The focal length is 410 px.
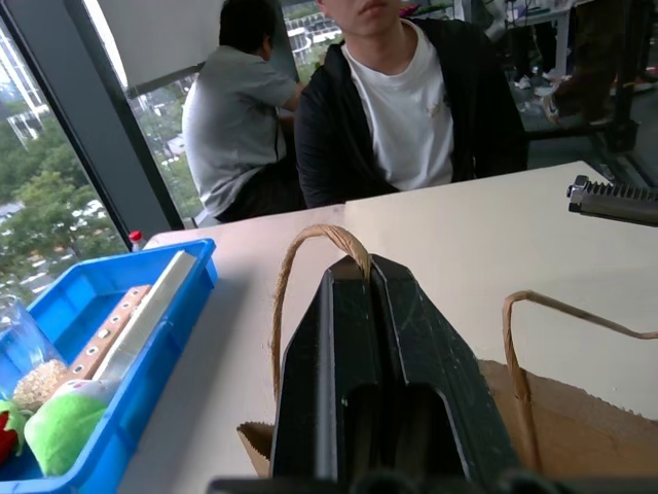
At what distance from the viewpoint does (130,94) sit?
3.330 ft

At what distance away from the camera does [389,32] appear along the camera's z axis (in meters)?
0.75

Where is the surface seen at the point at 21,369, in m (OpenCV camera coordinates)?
(-0.316, 0.122, 0.424)

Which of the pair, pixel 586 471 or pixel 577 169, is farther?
pixel 577 169

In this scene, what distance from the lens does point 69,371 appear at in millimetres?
413

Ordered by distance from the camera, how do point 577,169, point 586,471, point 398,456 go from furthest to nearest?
point 577,169
point 586,471
point 398,456

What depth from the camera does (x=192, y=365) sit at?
0.44m

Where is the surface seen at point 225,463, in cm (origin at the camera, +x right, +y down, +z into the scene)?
(-8.0, 17.2, 33.1)

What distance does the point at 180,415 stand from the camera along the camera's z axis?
0.38 m

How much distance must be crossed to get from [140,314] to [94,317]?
195 mm

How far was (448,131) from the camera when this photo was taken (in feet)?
2.72

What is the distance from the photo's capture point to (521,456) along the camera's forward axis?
0.24 m

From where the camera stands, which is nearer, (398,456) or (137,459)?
(398,456)

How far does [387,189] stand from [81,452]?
28.18 inches

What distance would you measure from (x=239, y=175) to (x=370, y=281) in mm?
1275

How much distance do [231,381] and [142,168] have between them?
89.8 cm

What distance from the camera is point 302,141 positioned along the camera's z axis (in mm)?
859

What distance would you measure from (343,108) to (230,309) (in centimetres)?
50.4

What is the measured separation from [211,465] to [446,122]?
739 millimetres

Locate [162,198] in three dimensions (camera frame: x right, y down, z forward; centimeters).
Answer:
(-46.6, -15.7, 117.8)

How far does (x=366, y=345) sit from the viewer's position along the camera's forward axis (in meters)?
0.07

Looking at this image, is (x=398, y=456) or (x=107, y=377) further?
(x=107, y=377)

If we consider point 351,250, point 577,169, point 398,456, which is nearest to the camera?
point 398,456
